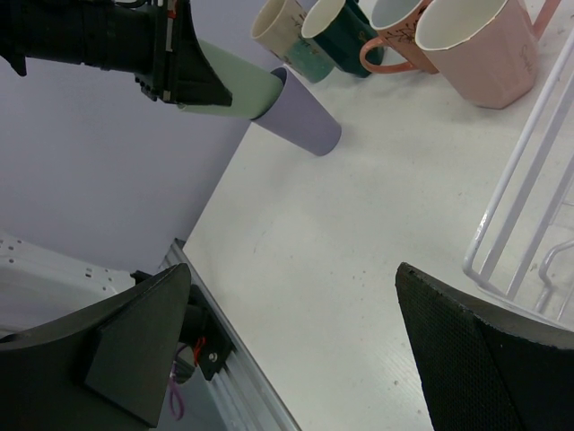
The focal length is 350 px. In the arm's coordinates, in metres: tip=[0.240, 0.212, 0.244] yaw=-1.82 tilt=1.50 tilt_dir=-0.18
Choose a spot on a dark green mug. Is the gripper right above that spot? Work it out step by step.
Dark green mug: pixel (335, 24)
Where the gripper would land: (497, 356)
Offset right in the picture ≈ -0.034 m
Offset up in the picture ≈ 0.411 m
Picture right, in the arm's axes = (cos(yaw), sin(yaw)) = (cos(-1.82), sin(-1.82)) = (-0.247, -0.969)
Picture up, in the arm's axes = (-sin(yaw), cos(yaw)) = (0.969, -0.247)
Move = offset right × picture right + offset up × picture up = -0.034 × (-0.247, -0.969) + 0.411 × (0.969, -0.247) = (0.407, -0.069) m
Target = tip + move = (0.240, 0.212) + (0.407, -0.069) = (0.647, 0.143) m
Distance to move = √(0.407² + (-0.069)²) = 0.413 m
Lined up (within 0.02 m)? 0.413 ≥ 0.02, so no
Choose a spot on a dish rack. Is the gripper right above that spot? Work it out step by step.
Dish rack: pixel (523, 241)
Where the gripper would land: (497, 356)
Offset right in the picture ≈ 0.049 m
Offset up in the picture ≈ 0.086 m
Picture right, in the arm's axes = (cos(yaw), sin(yaw)) = (cos(-1.82), sin(-1.82)) = (-0.247, -0.969)
Picture up, in the arm's axes = (-sin(yaw), cos(yaw)) = (0.969, -0.247)
Move = offset right × picture right + offset up × picture up = 0.049 × (-0.247, -0.969) + 0.086 × (0.969, -0.247) = (0.071, -0.069) m
Target = tip + move = (0.240, 0.212) + (0.071, -0.069) = (0.311, 0.143) m
Distance to move = √(0.071² + (-0.069)²) = 0.099 m
Lined up (within 0.02 m)? 0.099 ≥ 0.02, so no
